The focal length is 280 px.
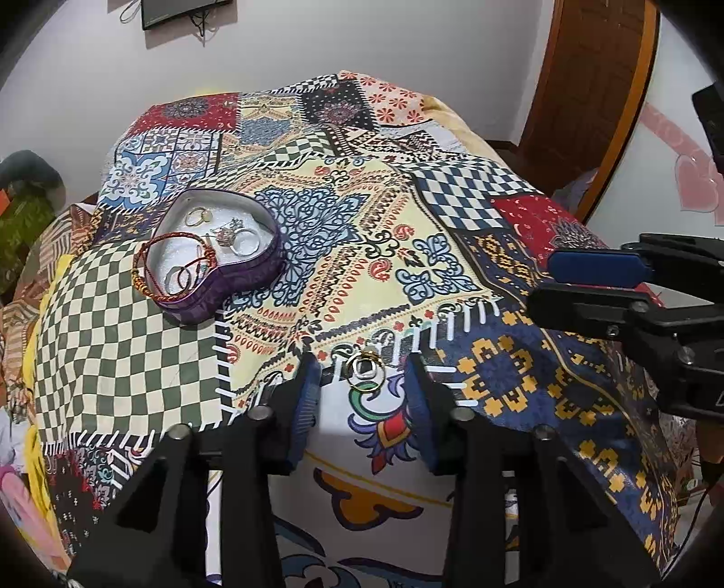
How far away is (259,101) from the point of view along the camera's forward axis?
488 millimetres

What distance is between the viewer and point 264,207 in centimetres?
18.1

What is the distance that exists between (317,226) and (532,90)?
2.167 m

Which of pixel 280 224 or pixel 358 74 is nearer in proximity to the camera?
pixel 280 224

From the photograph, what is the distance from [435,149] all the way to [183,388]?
0.521 meters

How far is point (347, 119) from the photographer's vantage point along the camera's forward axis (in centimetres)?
49.4

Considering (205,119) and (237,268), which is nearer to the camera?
(237,268)

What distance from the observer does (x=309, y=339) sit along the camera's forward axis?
0.132m

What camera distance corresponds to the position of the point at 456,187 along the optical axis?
246 millimetres

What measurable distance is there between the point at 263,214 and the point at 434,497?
0.194 meters

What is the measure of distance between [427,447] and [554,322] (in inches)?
2.67

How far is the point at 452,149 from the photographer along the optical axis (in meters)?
0.451

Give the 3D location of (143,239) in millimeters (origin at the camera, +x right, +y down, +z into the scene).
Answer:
(-197, -47, 189)

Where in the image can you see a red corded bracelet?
(150, 272)

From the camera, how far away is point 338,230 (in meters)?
0.197

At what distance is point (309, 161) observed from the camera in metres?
0.275

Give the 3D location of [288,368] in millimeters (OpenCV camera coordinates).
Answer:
(-35, 36, 125)

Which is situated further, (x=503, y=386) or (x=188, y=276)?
(x=188, y=276)
